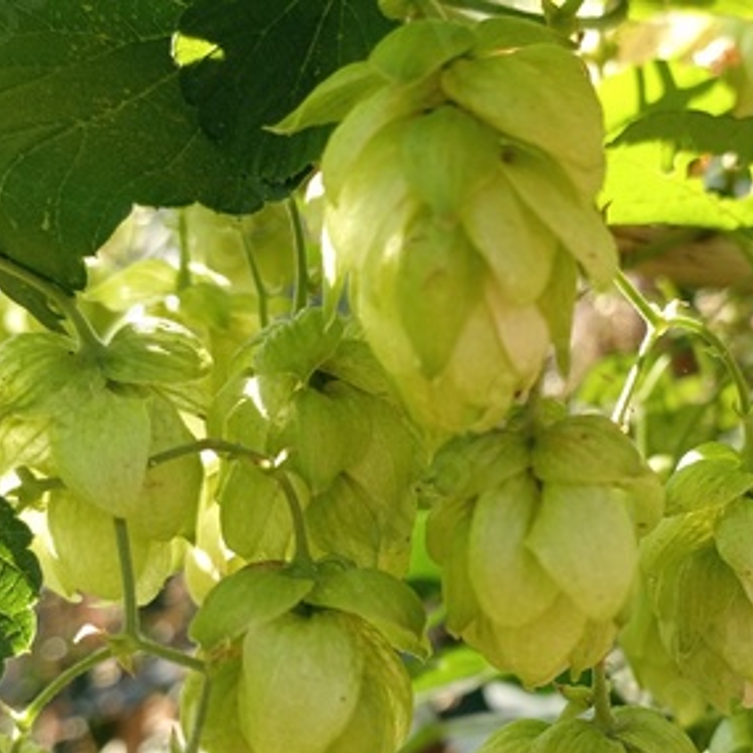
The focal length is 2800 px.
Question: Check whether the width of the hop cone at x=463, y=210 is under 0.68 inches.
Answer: no

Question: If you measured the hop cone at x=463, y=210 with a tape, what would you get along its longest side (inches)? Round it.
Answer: Approximately 2 inches.

